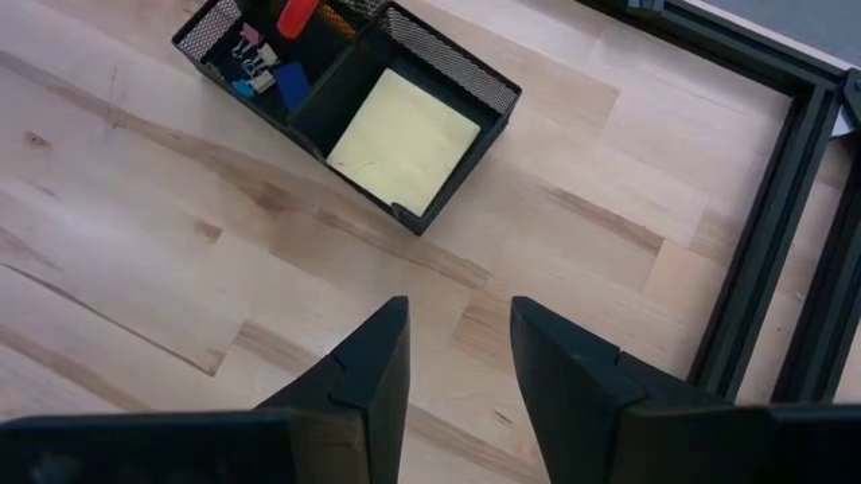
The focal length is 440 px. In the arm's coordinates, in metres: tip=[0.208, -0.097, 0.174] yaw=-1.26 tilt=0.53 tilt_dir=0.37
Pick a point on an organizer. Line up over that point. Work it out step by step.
Organizer: pixel (363, 39)
Going straight down, the gripper lands at: (455, 314)
Error right in the picture: about -0.057 m
Error up in the picture: about 0.172 m
Picture right, in the arm's axes = (cos(yaw), sin(yaw)) = (cos(-1.26), sin(-1.26)) = (0.306, -0.952)
Picture up, in the arm's axes = (-sin(yaw), cos(yaw)) = (0.952, 0.306)
Move = error right * picture right + error up * picture up = -0.057 * (0.306, -0.952) + 0.172 * (0.952, 0.306) = (0.146, 0.107) m
Target = tip + move = (0.208, -0.097) + (0.146, 0.107) = (0.354, 0.010) m
Length of the move = sqrt(0.146^2 + 0.107^2) = 0.181 m
Lined up already (within 0.02 m)? 0.181 >= 0.02, so no
